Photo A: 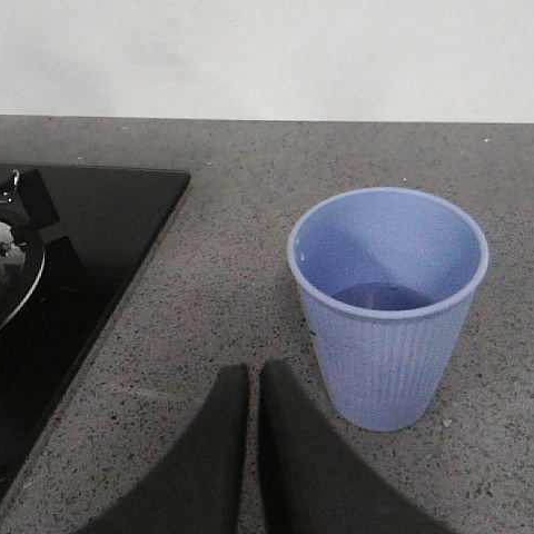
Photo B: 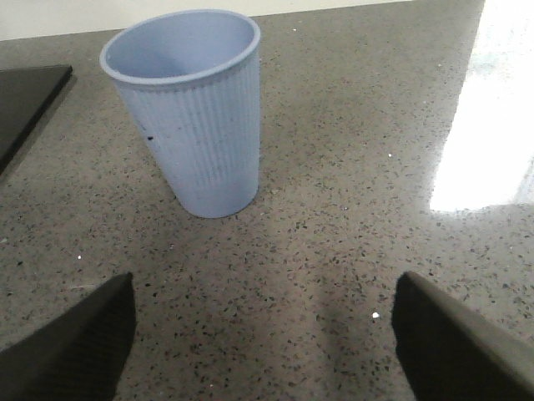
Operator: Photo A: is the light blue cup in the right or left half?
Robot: Right
